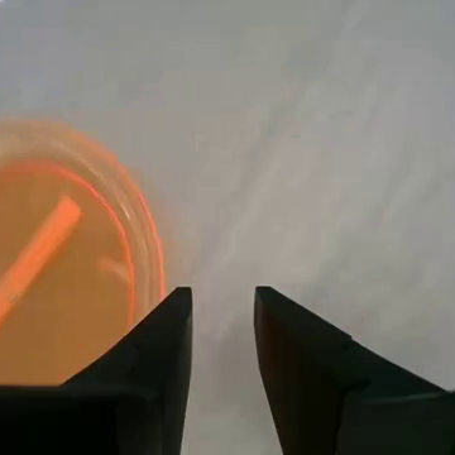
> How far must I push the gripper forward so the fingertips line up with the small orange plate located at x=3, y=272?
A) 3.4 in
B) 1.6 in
A
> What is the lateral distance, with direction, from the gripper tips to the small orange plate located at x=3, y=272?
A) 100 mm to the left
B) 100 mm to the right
A
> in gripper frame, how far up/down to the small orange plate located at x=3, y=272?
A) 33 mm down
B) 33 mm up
A
